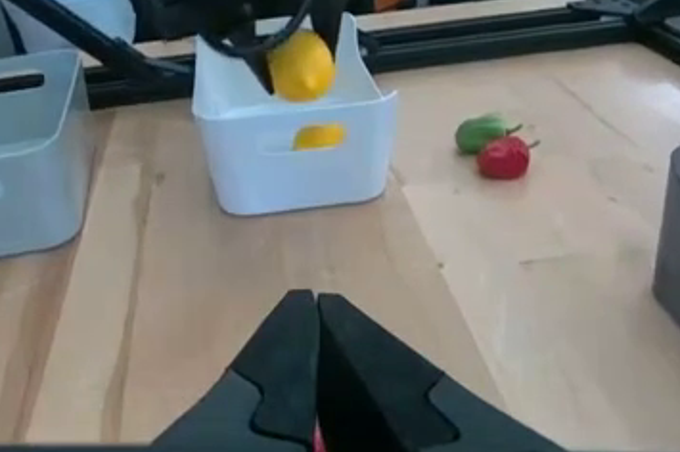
The distance separating the yellow lemon-shaped fruit at (x=299, y=60) from the fingertips is 351 mm.
The left/right displacement of the green pepper relative to the tool tip is 155 mm right.
